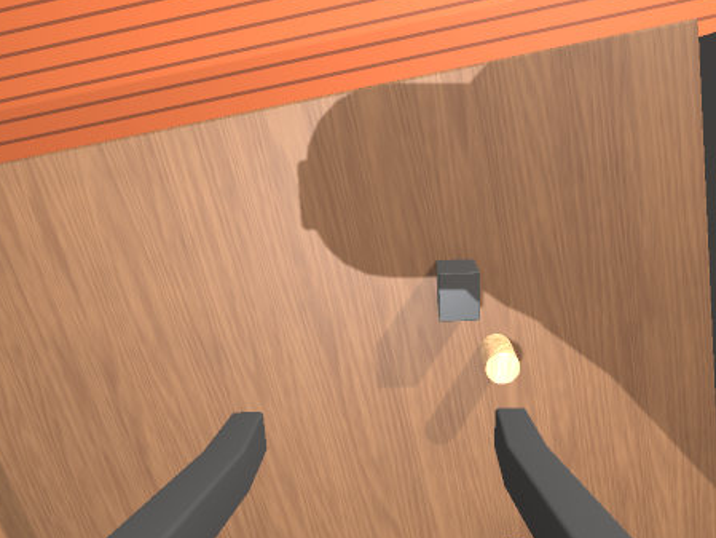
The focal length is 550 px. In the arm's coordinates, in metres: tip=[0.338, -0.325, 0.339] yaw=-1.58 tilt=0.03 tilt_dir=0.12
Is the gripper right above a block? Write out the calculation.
Block: pixel (458, 291)
Spot straight below the gripper: (402, 225)
Gap right in the image ~ 0.044 m
Gap up in the image ~ -0.046 m
Image right, in the arm's axes = (cos(yaw), sin(yaw)) = (cos(-1.58), sin(-1.58)) = (-0.009, -1.000)
Image up, in the arm's axes = (-sin(yaw), cos(yaw)) = (1.000, -0.009)
Move = gap right * image right + gap up * image up = 0.044 * (-0.009, -1.000) + (-0.046) * (1.000, -0.009) = (-0.046, -0.044) m
Target = tip + move = (0.338, -0.325) + (-0.046, -0.044) = (0.292, -0.369) m
Distance to move = sqrt((-0.046)**2 + (-0.044)**2) = 0.064 m
Lined up (within 0.02 m)? 0.064 >= 0.02, so no
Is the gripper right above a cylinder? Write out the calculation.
Cylinder: pixel (499, 359)
Spot straight below the gripper: (402, 225)
Gap right in the image ~ 0.079 m
Gap up in the image ~ -0.104 m
Image right, in the arm's axes = (cos(yaw), sin(yaw)) = (cos(-1.58), sin(-1.58)) = (-0.009, -1.000)
Image up, in the arm's axes = (-sin(yaw), cos(yaw)) = (1.000, -0.009)
Move = gap right * image right + gap up * image up = 0.079 * (-0.009, -1.000) + (-0.104) * (1.000, -0.009) = (-0.105, -0.078) m
Target = tip + move = (0.338, -0.325) + (-0.105, -0.078) = (0.233, -0.403) m
Distance to move = sqrt((-0.105)**2 + (-0.078)**2) = 0.131 m
Lined up (within 0.02 m)? 0.131 >= 0.02, so no
